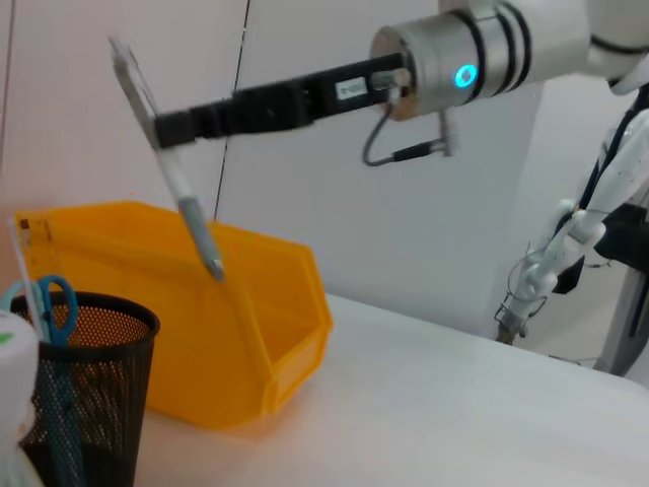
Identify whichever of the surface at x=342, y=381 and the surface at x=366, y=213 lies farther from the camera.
The more distant is the surface at x=366, y=213.
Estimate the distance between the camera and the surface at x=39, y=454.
The depth is 30.6 cm.
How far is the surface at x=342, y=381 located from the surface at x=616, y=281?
It comes to 231.9 cm.
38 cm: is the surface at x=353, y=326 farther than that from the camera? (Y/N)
Y
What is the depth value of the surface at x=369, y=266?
It's 84.1 cm away.
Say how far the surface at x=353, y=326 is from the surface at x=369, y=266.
Close to 14.4 cm.
